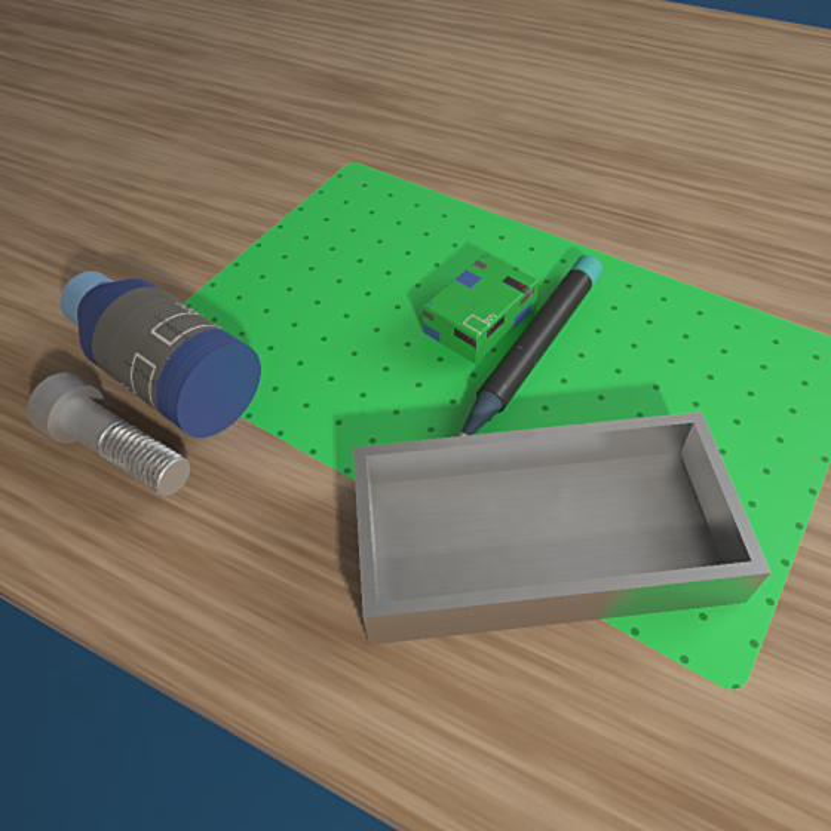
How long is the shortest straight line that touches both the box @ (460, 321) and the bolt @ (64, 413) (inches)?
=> 5.5 inches.
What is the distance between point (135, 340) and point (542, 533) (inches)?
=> 8.0 inches.
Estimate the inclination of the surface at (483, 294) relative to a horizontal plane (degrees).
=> 0 degrees.
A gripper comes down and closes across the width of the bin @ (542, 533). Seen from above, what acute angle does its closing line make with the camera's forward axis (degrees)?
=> 6 degrees.
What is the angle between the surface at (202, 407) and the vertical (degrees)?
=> 0 degrees.
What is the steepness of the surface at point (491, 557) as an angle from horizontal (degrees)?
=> 0 degrees.
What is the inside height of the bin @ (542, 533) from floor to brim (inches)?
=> 0.9 inches.
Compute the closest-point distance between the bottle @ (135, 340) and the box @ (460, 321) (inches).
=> 3.5 inches.
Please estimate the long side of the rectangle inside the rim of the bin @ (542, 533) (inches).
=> 5.7 inches.
